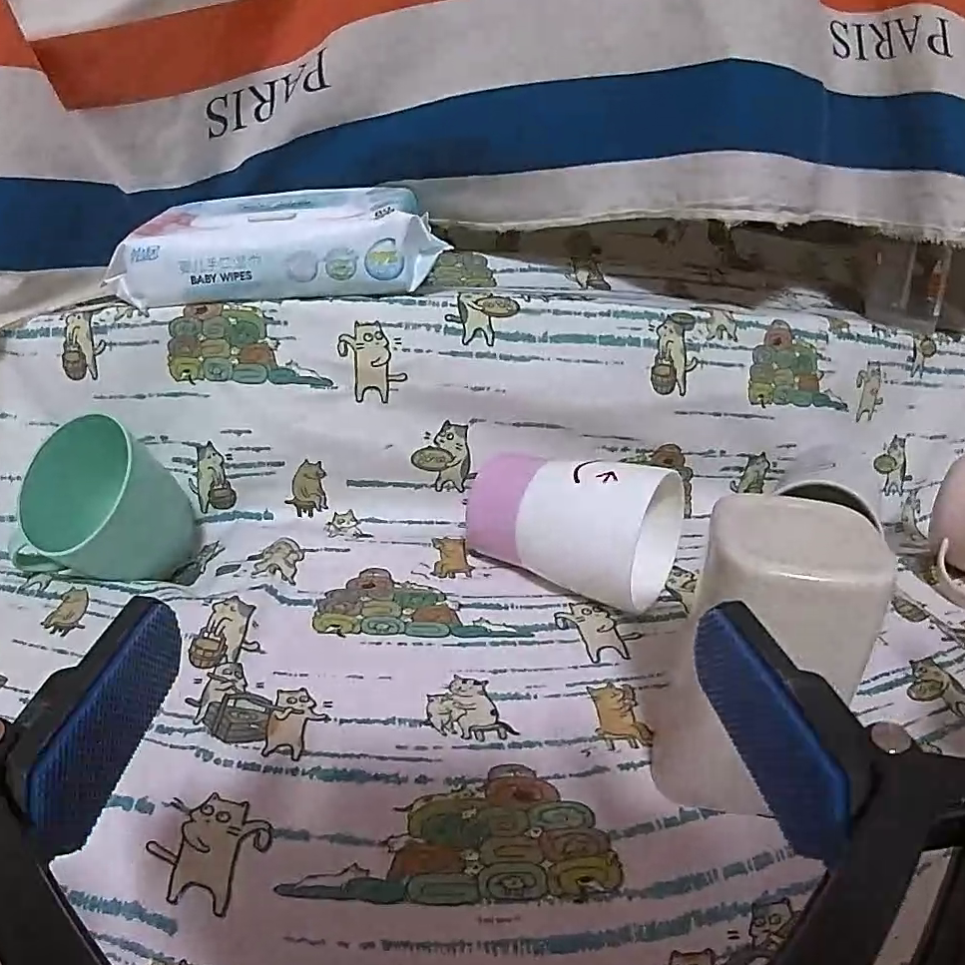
Give your best guess for how wide the pink-and-white cup is.
0.070 m.
From where the camera stands, is the striped cloth or the pink-and-white cup closer?
The pink-and-white cup.
Let me check the distance from the striped cloth at (417, 8) to the pink-and-white cup at (577, 527).
0.365 m.
